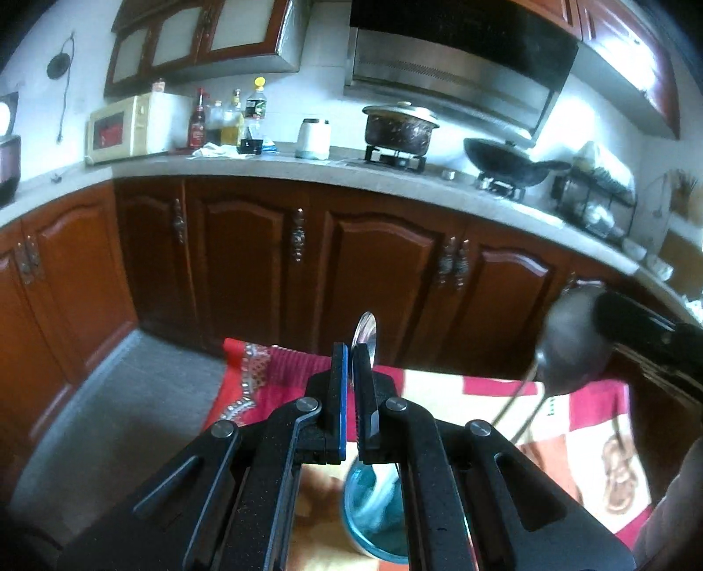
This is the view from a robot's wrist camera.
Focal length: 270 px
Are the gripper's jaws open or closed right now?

The gripper's jaws are closed, or very nearly so.

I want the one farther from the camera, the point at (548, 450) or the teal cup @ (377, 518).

point at (548, 450)

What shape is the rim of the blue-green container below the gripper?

Round

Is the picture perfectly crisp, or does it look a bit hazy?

It looks a bit hazy and soft, with bright glare near the range hood.

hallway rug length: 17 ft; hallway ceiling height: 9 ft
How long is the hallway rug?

The hallway rug is 17 ft long.

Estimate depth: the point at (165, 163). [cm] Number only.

61.7

